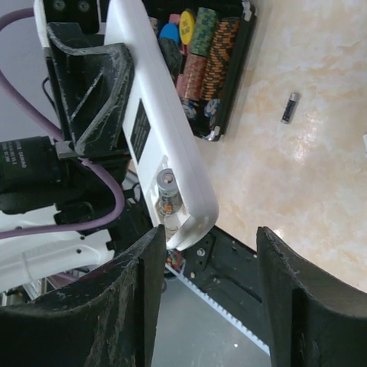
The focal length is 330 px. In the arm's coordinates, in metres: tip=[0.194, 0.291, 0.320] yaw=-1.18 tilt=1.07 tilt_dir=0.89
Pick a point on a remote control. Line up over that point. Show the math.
Remote control: pixel (155, 115)
Where the gripper would land: (210, 231)
Offset right in the picture ≈ -0.018 m
Offset up in the picture ≈ 0.052 m
Picture right, in the arm's axes = (cos(yaw), sin(yaw)) = (cos(-1.18), sin(-1.18)) = (0.381, -0.925)
Picture up, in the arm's axes = (-sin(yaw), cos(yaw)) = (0.925, 0.381)
Move = offset right · picture right + offset up · picture up = -0.018 · (0.381, -0.925) + 0.052 · (0.925, 0.381) = (0.041, 0.036) m
Target = tip + move = (0.194, 0.291) + (0.041, 0.036) = (0.235, 0.327) m
Distance to move = √(0.041² + 0.036²) = 0.055 m
Lined up before the move (within 0.02 m)? 0.055 ≥ 0.02, so no
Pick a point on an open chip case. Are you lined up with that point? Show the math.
Open chip case: pixel (232, 84)
Where the gripper would land: (210, 231)
Offset right in the picture ≈ -0.208 m (measured parallel to the ground, though from here the point appears right of the landing spot)
Offset up in the picture ≈ 0.178 m
Picture right, in the arm's axes = (cos(yaw), sin(yaw)) = (cos(-1.18), sin(-1.18)) = (0.381, -0.925)
Picture up, in the arm's axes = (-sin(yaw), cos(yaw)) = (0.925, 0.381)
Move = offset right · picture right + offset up · picture up = -0.208 · (0.381, -0.925) + 0.178 · (0.925, 0.381) = (0.085, 0.260) m
Target = tip + move = (0.194, 0.291) + (0.085, 0.260) = (0.279, 0.551) m
Distance to move = √(0.085² + 0.260²) = 0.274 m
Lined up (within 0.02 m)? 0.274 ≥ 0.02, so no
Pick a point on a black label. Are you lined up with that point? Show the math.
Black label: pixel (141, 131)
Where the gripper would land: (210, 231)
Offset right in the picture ≈ -0.038 m
Offset up in the picture ≈ 0.048 m
Picture right, in the arm's axes = (cos(yaw), sin(yaw)) = (cos(-1.18), sin(-1.18)) = (0.381, -0.925)
Picture up, in the arm's axes = (-sin(yaw), cos(yaw)) = (0.925, 0.381)
Move = offset right · picture right + offset up · picture up = -0.038 · (0.381, -0.925) + 0.048 · (0.925, 0.381) = (0.030, 0.053) m
Target = tip + move = (0.194, 0.291) + (0.030, 0.053) = (0.224, 0.344) m
Distance to move = √(0.030² + 0.053²) = 0.061 m
Lined up (within 0.02 m)? 0.061 ≥ 0.02, so no
